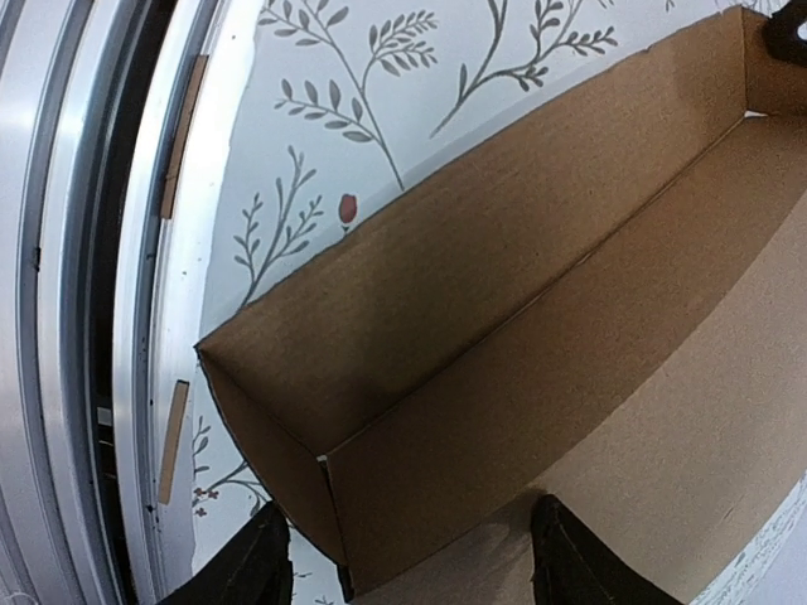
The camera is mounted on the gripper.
Query: am I lined up on the box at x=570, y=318 to within 4 centimeters
Reply YES or NO.
Result: NO
Query: fingertips to the box, forward component along the tool axis only in cm? Tell me briefly.
Result: Estimated 5.1 centimeters.
